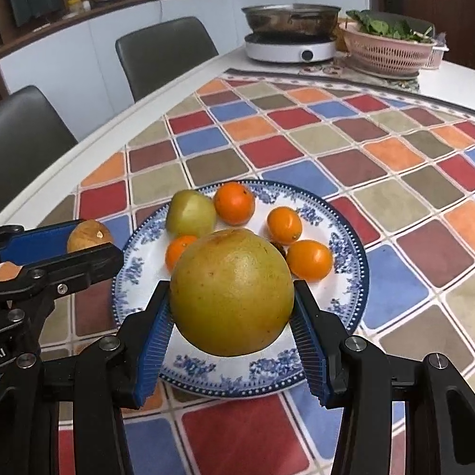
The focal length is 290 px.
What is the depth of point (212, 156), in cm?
38.3
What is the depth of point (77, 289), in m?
0.12
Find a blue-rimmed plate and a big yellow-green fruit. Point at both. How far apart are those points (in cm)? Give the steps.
Blue-rimmed plate: at (273, 369), depth ≈ 17.2 cm
Big yellow-green fruit: at (231, 288), depth ≈ 9.4 cm
Difference across the image ≈ 8.4 cm
Depth difference = 17.2 − 9.4 = 7.8 cm
Total distance = √(difference across the image² + depth difference²) = √(8.4² + 7.8²) = 11.5 cm
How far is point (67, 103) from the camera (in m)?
0.88
